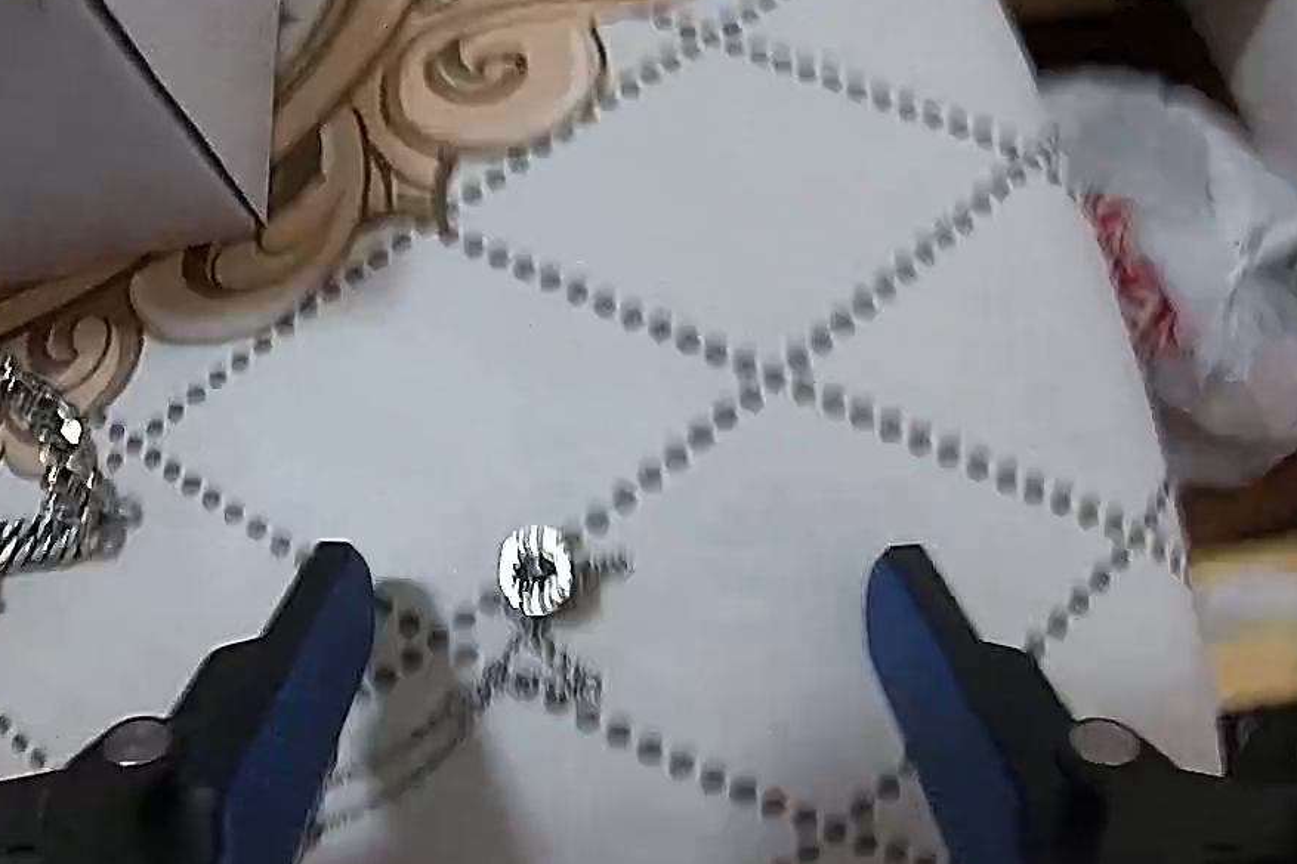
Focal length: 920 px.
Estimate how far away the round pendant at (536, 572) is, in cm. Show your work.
Physical size ≈ 1.3 cm
Edge pixels: (536, 525), (536, 617)
Apparent size = 617 − 525 = 92 px
Depth = focal length × physical size / apparent size = 920 × 1.3 / 92 = 13.0 cm
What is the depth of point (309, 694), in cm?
9.0
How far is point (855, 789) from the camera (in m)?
0.11
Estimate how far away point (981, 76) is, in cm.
15.6
